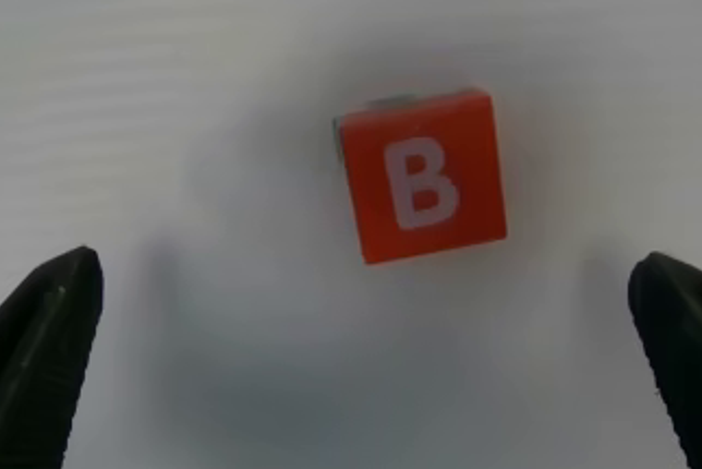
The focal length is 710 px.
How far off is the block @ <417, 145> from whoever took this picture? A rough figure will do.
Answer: Estimated at 137 mm.
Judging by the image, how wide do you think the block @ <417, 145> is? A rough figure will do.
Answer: My estimate is 29 mm.
